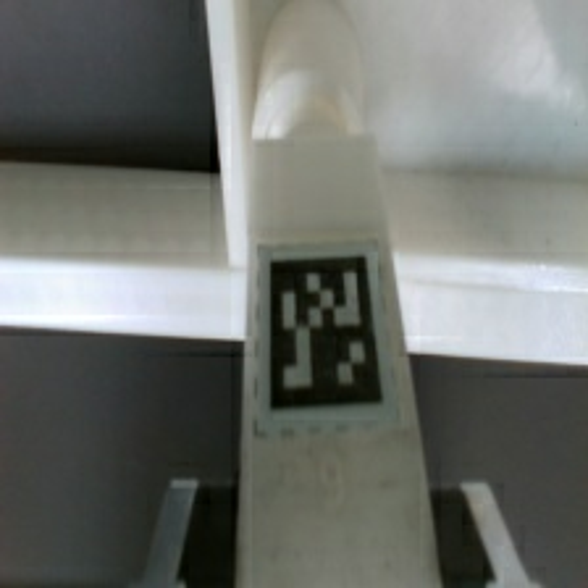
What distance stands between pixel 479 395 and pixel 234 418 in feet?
0.42

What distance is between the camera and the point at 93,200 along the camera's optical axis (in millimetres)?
154

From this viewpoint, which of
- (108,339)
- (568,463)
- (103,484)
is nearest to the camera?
(108,339)

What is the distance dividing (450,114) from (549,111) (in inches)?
1.32

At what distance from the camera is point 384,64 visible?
0.450 feet

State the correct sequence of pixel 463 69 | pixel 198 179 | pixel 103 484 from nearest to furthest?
pixel 463 69 < pixel 198 179 < pixel 103 484

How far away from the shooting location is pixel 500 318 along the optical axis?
0.14m

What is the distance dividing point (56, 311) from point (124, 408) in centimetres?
8.2

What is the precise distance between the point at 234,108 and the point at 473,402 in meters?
0.15

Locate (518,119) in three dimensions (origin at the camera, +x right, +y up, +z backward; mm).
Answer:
(76, 33, -144)

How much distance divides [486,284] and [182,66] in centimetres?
11.1

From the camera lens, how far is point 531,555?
0.28 meters

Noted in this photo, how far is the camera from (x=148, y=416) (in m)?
0.23

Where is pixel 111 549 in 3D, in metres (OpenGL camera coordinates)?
(-0.135, -0.106, -0.301)

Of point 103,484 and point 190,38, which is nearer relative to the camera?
point 190,38

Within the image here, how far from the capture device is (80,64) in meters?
0.14

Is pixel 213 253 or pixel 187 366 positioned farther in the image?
pixel 187 366

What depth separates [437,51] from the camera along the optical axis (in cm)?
13.5

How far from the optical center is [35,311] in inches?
5.95

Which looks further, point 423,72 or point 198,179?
point 198,179

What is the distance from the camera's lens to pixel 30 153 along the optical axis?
0.16m

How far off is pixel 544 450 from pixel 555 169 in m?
0.11

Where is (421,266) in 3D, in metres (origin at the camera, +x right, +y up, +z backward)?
(0.041, 0.004, -0.137)
